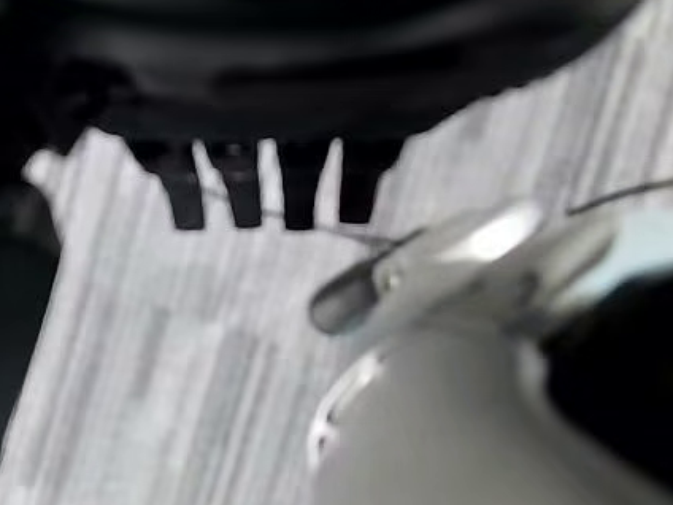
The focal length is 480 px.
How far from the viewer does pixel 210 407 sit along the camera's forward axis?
62.6 centimetres

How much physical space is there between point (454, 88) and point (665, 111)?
73.4cm

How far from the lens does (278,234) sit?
0.608m

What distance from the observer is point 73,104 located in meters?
0.064

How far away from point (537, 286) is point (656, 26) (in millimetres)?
647

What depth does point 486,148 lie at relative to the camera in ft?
2.097

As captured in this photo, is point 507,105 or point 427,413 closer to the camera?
point 427,413

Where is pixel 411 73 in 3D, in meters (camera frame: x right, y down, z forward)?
(0.010, -0.023, 0.063)

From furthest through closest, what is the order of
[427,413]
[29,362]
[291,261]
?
[291,261]
[427,413]
[29,362]

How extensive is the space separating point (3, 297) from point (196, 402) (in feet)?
1.948

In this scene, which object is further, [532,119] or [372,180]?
[532,119]

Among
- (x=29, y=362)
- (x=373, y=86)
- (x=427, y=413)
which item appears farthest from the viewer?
(x=427, y=413)

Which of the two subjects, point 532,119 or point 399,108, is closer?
point 399,108

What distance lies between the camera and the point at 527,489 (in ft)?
0.415

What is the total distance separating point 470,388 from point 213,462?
0.561 meters

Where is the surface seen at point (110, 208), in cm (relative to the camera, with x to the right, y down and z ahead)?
(-29.9, -5.8, 60.5)

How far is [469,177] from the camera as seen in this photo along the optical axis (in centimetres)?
64.6

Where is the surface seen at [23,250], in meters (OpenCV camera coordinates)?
(-0.056, 0.000, 0.080)

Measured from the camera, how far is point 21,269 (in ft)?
0.265

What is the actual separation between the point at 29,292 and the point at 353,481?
5.75 inches

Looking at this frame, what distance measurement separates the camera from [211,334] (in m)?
0.618

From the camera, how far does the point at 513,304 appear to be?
18.6 centimetres

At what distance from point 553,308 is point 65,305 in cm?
62.4
